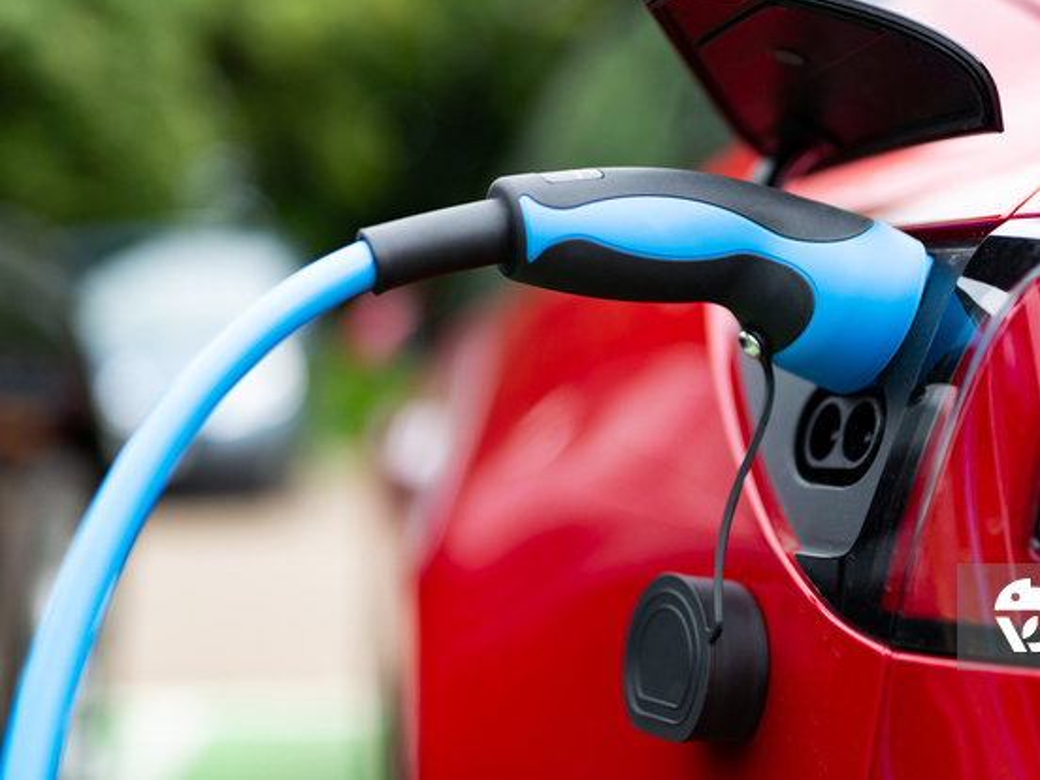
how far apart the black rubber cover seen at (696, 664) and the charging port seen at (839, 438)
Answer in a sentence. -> From the black rubber cover seen at (696, 664) to the charging port seen at (839, 438) it is 11.0 cm.
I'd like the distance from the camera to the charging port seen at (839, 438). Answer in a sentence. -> The range from the camera to the charging port seen at (839, 438) is 88.0 cm.
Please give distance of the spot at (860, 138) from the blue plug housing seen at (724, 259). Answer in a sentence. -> A string stretched from the spot at (860, 138) to the blue plug housing seen at (724, 259) would measure 16.8 cm.
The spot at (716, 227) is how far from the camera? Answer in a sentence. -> The spot at (716, 227) sits 84.1 cm from the camera.
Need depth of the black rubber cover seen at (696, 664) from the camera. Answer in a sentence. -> From the look of it, the black rubber cover seen at (696, 664) is 84.6 cm from the camera.
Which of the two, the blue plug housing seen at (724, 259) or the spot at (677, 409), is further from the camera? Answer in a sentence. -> Checking the blue plug housing seen at (724, 259) against the spot at (677, 409), the farther from the camera turns out to be the spot at (677, 409).
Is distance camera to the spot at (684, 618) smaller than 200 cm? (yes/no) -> yes
